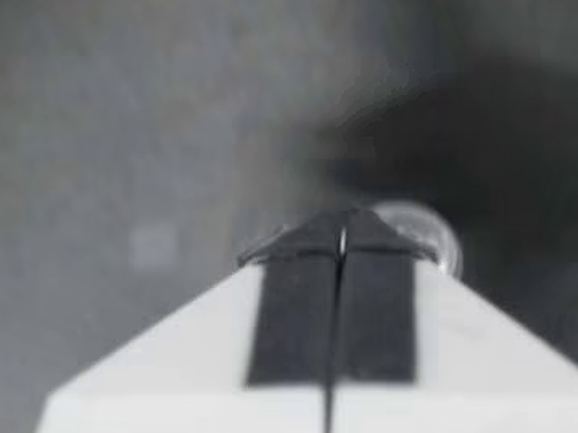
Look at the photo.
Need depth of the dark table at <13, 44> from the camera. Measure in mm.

That's 517 millimetres.

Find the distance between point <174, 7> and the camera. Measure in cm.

The camera is 51.2 centimetres from point <174, 7>.

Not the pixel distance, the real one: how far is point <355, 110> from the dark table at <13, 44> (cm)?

roughly 17.9 centimetres

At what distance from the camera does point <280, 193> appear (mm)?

It's 444 millimetres away.

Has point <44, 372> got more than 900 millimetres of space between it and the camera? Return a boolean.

False

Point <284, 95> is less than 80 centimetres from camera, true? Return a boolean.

True

